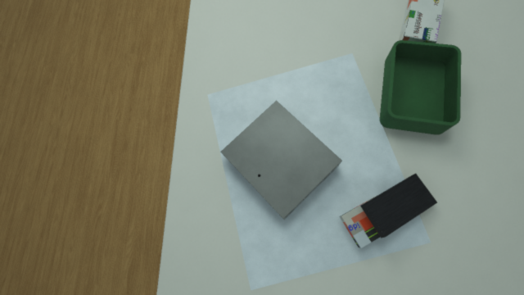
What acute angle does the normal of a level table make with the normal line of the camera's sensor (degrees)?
17 deg
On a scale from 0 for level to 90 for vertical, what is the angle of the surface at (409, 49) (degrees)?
90 deg
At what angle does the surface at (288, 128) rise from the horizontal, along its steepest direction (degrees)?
0 deg
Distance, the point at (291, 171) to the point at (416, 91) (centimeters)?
23.3 cm
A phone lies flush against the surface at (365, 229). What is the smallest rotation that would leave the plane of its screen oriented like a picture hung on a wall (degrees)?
90 deg
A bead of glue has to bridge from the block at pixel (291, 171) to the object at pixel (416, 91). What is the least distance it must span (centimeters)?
9.1 cm
